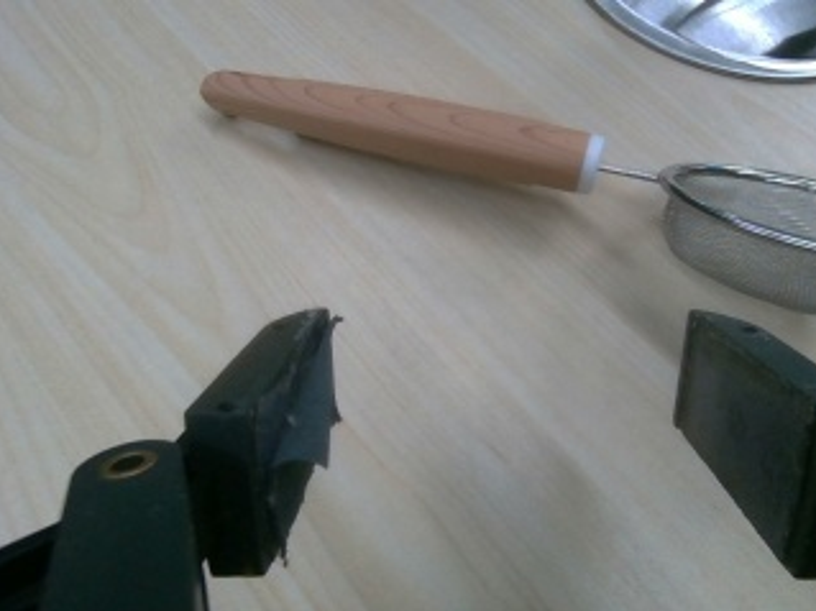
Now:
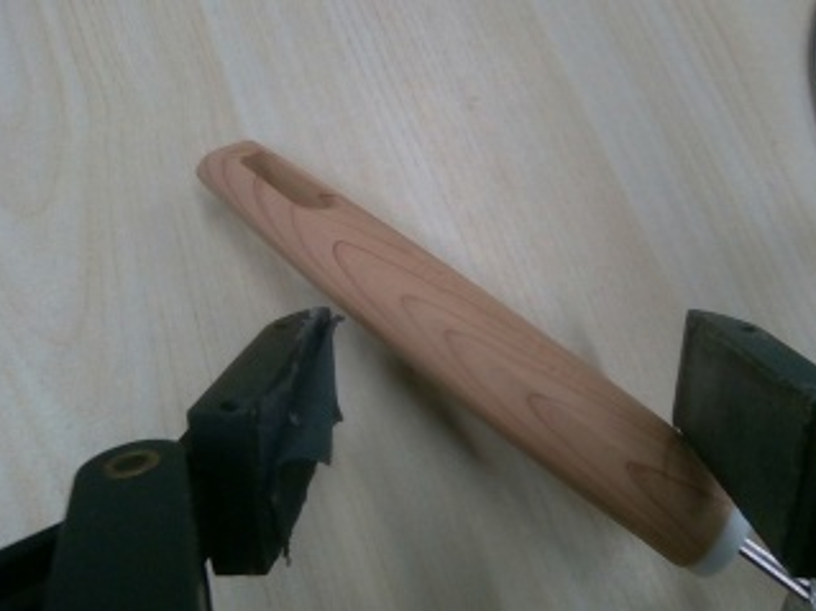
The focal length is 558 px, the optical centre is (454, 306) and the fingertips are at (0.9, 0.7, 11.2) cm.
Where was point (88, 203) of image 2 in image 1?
[126, 140]
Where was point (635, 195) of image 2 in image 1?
[488, 60]
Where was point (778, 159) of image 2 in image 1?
[569, 23]
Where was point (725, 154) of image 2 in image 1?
[535, 28]
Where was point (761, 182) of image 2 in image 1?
[563, 37]
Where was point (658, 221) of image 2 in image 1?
[508, 69]
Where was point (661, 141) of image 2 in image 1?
[492, 31]
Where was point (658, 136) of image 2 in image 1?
[489, 29]
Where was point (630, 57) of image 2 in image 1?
out of view
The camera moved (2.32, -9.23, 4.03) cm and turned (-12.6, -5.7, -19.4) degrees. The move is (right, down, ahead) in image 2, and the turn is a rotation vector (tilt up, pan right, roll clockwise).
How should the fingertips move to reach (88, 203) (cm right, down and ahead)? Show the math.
Same point in image 1: (126, 140)
Lens distortion: small
With the camera's turn undone = (126, 140) rotated by (12.6, 5.7, 19.4) degrees = (261, -93)
Shift in y = -93 - 203 = -296 px
Pixels from centre = -93 - 306 = -399 px
Depth = (focal length * move down - pixels from centre * move ahead) / shift = (558 * (-9.23) - (-399) * 4.03) / (-296) = (-5150.34 - (-1607.97)) / (-296) = -3542.37 / (-296) = 12.0 cm
Right of the camera = (x - centre x) * depth / focal length = (88 - 454) * 12.0 / 558 = -7.9 cm
Down from the camera = (y - centre y) * depth / focal length = (203 - 306) * 12.0 / 558 = -2.2 cm
Offset = (right, down, depth) - fingertips = (-7.9, -2.2, 12.0) - (0.9, 0.7, 11.2) = (-8.8, -2.9, 0.8) cm
Is that point where the fingertips would close? no
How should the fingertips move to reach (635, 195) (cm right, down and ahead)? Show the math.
Same point in image 1: (488, 60)
Lens distortion: small
With the camera's turn undone = (488, 60) rotated by (12.6, 5.7, 19.4) degrees = (667, -69)
Shift in y = -69 - 195 = -264 px
Pixels from centre = -69 - 306 = -375 px
Depth = (focal length * move down - pixels from centre * move ahead) / shift = (558 * (-9.23) - (-375) * 4.03) / (-264) = (-5150.34 - (-1511.25)) / (-264) = -3639.09 / (-264) = 13.8 cm
Right of the camera = (x - centre x) * depth / focal length = (635 - 454) * 13.8 / 558 = 4.5 cm
Down from the camera = (y - centre y) * depth / focal length = (195 - 306) * 13.8 / 558 = -2.7 cm
Offset = (right, down, depth) - fingertips = (4.5, -2.7, 13.8) - (0.9, 0.7, 11.2) = (3.6, -3.4, 2.6) cm
Is that point where the fingertips would close? no
